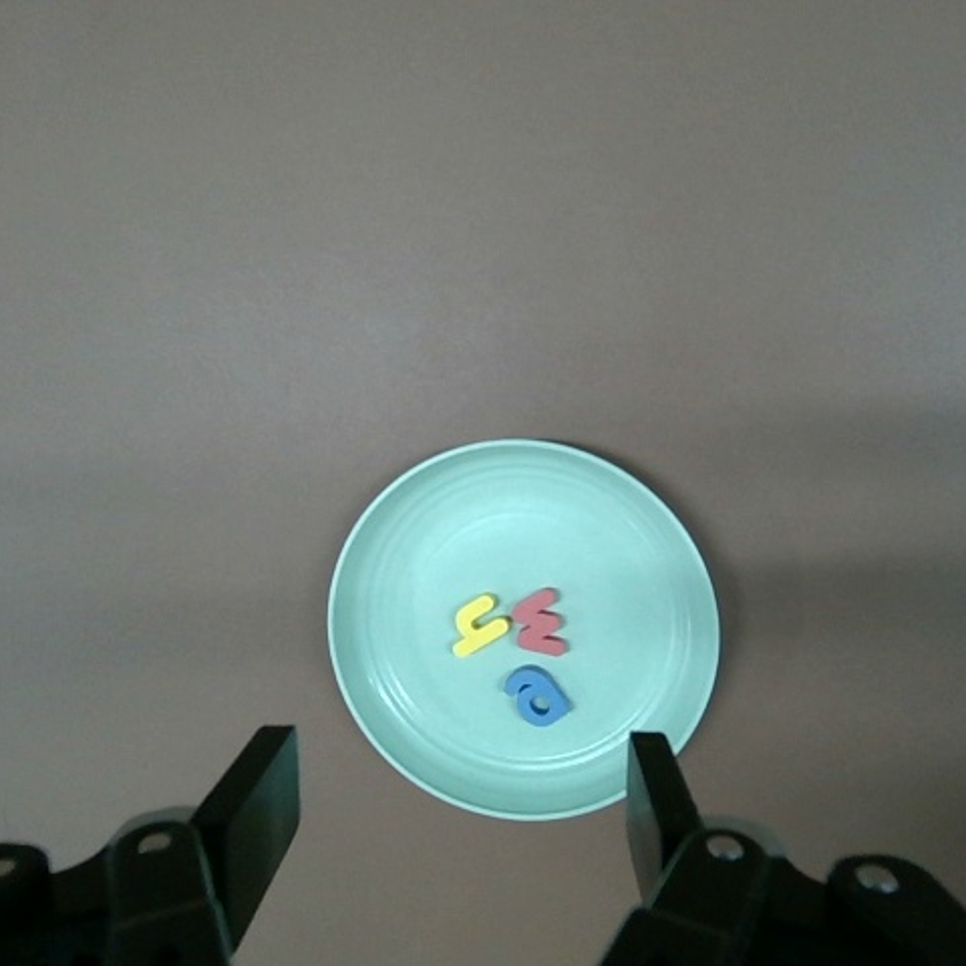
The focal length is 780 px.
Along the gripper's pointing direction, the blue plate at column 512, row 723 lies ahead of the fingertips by 25.3 centimeters.
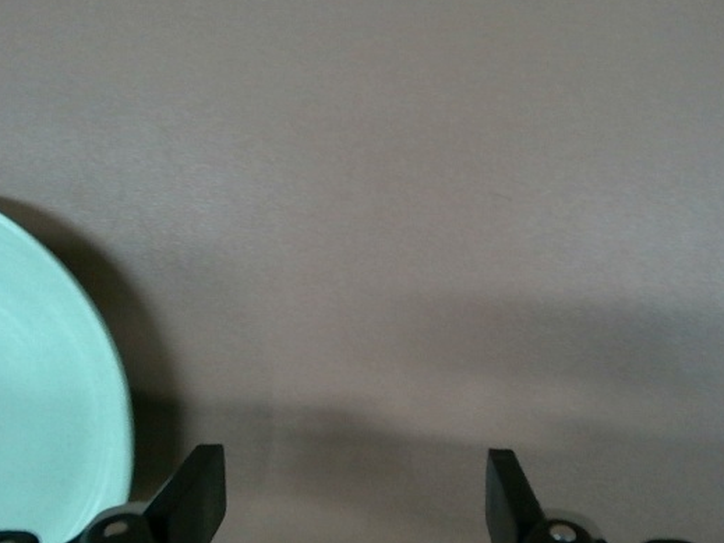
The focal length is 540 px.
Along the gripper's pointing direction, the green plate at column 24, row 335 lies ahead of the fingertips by 5.6 centimeters.
